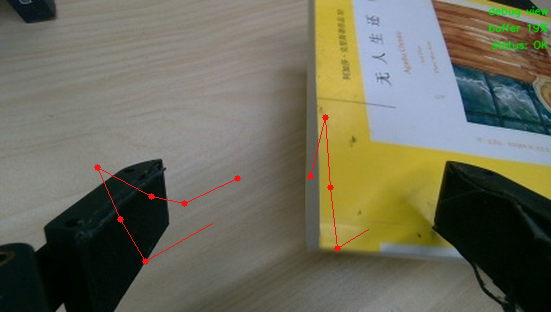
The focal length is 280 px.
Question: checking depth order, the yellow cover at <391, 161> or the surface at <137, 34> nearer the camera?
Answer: yellow cover at <391, 161>

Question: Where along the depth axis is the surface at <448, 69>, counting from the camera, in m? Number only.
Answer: 0.138

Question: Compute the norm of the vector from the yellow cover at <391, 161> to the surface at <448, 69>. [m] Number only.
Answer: 0.068

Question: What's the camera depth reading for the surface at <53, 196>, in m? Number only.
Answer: 0.123

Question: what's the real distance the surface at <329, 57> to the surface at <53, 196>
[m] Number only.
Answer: 0.135

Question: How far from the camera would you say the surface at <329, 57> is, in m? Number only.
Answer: 0.121

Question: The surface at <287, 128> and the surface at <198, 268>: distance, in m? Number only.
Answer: 0.088

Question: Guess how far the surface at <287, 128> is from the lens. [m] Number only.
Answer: 0.166

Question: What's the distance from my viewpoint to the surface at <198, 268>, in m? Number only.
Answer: 0.123

